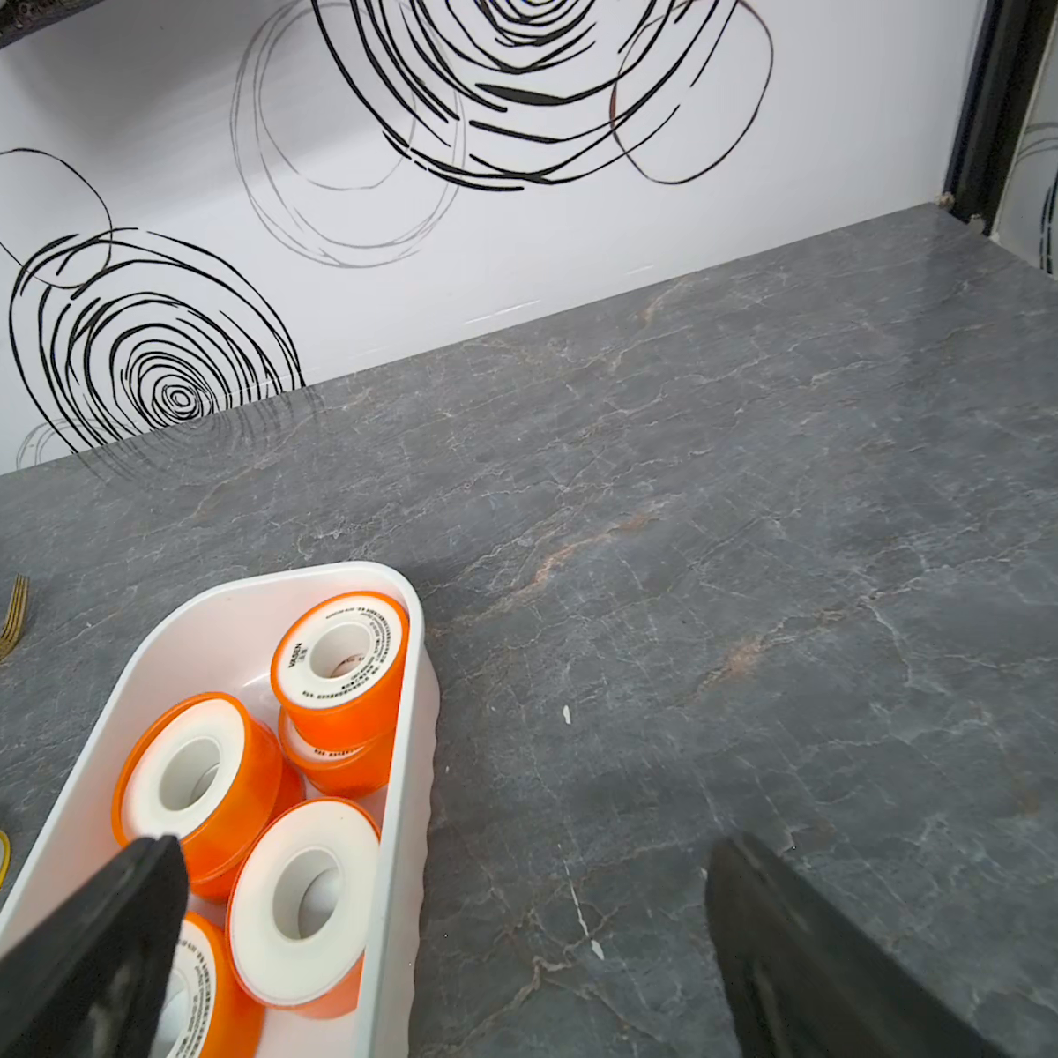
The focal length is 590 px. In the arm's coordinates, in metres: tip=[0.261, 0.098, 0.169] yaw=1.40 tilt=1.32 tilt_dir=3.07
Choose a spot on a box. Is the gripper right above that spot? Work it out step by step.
Box: pixel (412, 788)
Where the gripper would land: (611, 1057)
Offset right in the image: about -0.054 m
Offset up in the image: about 0.070 m
Image right, in the arm's axes = (cos(yaw), sin(yaw)) = (cos(1.40), sin(1.40)) = (0.170, 0.985)
Image up, in the arm's axes = (-sin(yaw), cos(yaw)) = (-0.985, 0.170)
Move = offset right * image right + offset up * image up = -0.054 * (0.170, 0.985) + 0.070 * (-0.985, 0.170) = (-0.078, -0.041) m
New position = tip + move = (0.261, 0.098) + (-0.078, -0.041) = (0.183, 0.057) m
Distance to move = sqrt((-0.078)^2 + (-0.041)^2) = 0.088 m
Lined up (within 0.02 m)? 0.088 >= 0.02, so no
